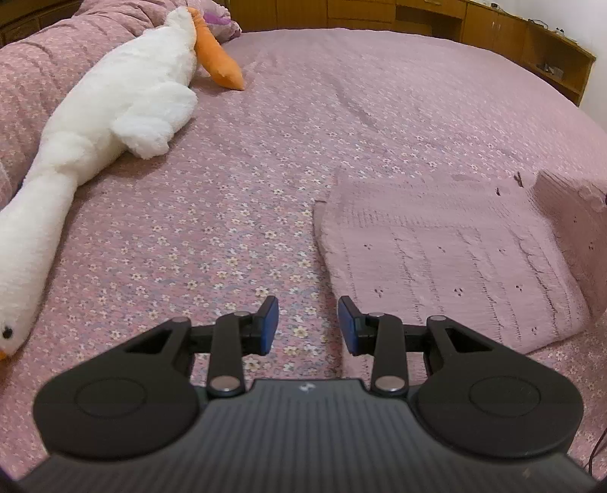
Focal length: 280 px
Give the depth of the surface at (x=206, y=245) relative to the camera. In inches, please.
about 11.4 in
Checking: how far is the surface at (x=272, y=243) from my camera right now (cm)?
about 29.0 cm
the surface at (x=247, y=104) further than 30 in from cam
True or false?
false
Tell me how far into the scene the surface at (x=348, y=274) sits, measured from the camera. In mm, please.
about 236 mm
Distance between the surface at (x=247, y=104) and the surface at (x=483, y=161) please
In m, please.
about 0.451 m
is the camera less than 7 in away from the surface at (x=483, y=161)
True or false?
false
